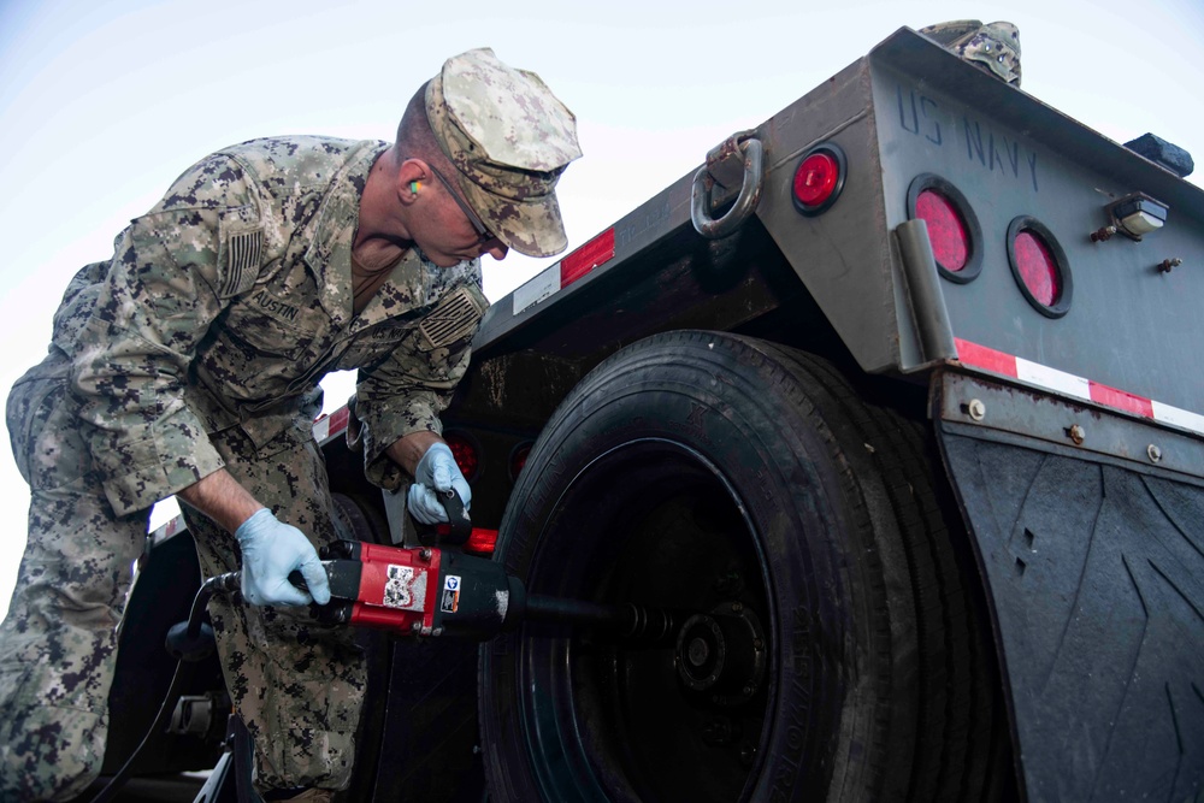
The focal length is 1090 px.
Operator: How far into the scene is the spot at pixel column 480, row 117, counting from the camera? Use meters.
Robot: 1.318 m
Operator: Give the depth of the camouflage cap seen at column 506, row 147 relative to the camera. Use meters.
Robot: 1.311 m
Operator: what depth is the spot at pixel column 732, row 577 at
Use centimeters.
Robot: 131.2 cm
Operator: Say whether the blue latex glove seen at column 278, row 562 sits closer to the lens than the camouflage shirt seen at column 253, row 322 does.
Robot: yes
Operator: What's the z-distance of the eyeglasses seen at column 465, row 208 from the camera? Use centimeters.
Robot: 134.4 cm
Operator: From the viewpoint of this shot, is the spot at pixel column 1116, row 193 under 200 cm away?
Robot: yes
